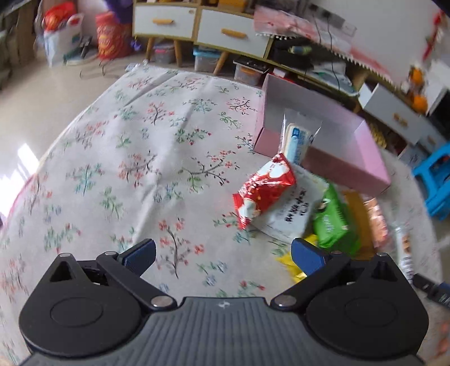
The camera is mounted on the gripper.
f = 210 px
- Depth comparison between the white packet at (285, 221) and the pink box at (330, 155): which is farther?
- the pink box
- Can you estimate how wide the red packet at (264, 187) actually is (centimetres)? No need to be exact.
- around 3 centimetres
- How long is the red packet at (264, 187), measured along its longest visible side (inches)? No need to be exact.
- around 3 inches
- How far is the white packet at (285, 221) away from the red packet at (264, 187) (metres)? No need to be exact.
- around 0.04 metres
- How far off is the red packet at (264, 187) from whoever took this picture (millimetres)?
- around 195 millimetres
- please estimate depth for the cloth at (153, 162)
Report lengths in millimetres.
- around 235 millimetres
